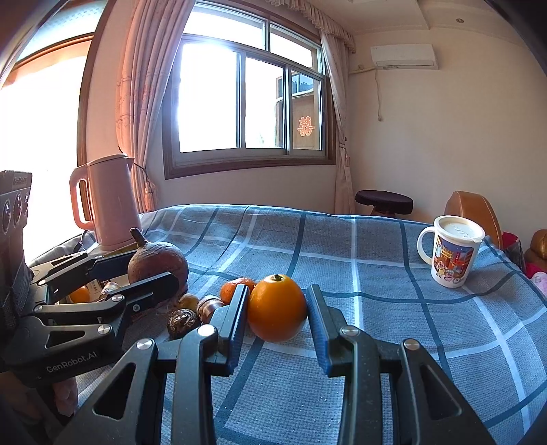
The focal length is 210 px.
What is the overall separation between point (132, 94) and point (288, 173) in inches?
55.26

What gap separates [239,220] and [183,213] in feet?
0.537

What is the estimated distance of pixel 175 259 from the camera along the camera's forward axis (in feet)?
0.471

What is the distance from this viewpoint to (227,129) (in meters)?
1.402

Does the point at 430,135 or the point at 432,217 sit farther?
the point at 432,217

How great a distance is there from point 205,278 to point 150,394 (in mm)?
269

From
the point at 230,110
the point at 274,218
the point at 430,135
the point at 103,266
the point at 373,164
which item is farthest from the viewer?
the point at 373,164

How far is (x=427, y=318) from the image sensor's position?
204 mm

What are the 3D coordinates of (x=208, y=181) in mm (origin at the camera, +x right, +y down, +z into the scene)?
(-450, -359, 1314)

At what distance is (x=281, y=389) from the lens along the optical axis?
0.146 m

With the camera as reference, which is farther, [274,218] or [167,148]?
[167,148]

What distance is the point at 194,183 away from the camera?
1.248 meters

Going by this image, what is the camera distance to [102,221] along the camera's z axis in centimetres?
38.6

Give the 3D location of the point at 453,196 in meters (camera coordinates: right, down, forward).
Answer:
(1.249, -0.273, 1.059)

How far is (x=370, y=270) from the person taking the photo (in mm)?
322

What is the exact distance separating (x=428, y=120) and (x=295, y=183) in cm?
164.9

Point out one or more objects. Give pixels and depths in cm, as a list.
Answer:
- tangerine [227, 290]: 23.6 cm

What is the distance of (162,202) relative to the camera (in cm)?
112.9
